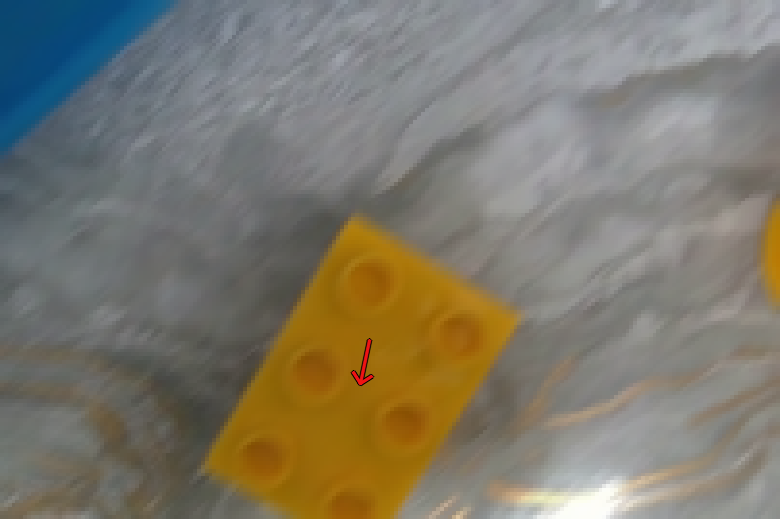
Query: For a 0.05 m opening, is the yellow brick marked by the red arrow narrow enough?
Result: yes
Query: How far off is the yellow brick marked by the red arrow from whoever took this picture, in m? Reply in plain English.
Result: Estimated at 0.108 m.
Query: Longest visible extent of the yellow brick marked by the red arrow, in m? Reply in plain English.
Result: Roughly 0.047 m at its longest.
